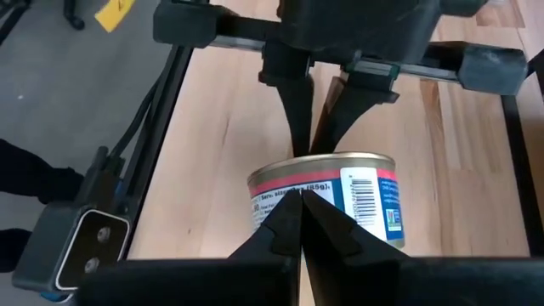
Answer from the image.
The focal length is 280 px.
In camera coordinates, the surface at (121, 46) has a depth of 139 centimetres.
The surface at (385, 179) lies at roughly 13 centimetres from the camera.
The estimated depth of the surface at (93, 25) from the camera is 145 centimetres.
A string stretched from the surface at (121, 46) to the surface at (83, 58) would measure 19 centimetres.
